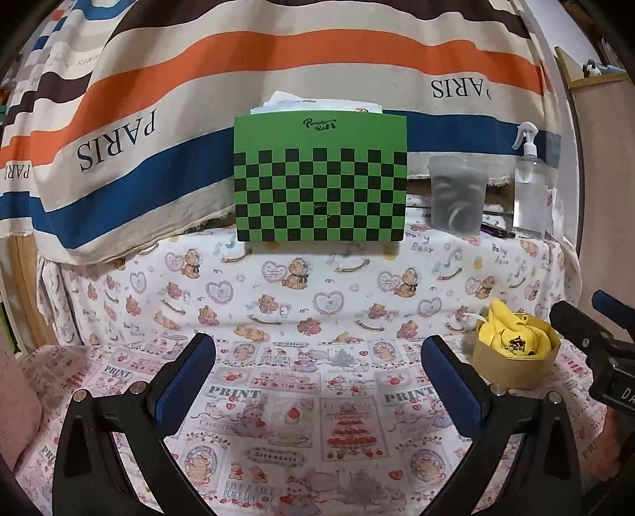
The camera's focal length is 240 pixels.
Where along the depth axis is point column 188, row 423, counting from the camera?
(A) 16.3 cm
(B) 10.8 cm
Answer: A
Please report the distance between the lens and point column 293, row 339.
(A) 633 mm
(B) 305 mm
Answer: B
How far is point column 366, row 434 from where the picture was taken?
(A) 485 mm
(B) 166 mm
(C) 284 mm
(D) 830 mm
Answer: B
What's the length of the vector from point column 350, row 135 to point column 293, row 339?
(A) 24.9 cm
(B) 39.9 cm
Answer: A
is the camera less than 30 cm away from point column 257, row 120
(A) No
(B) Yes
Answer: B
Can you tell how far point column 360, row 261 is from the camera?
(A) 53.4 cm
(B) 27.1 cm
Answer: B
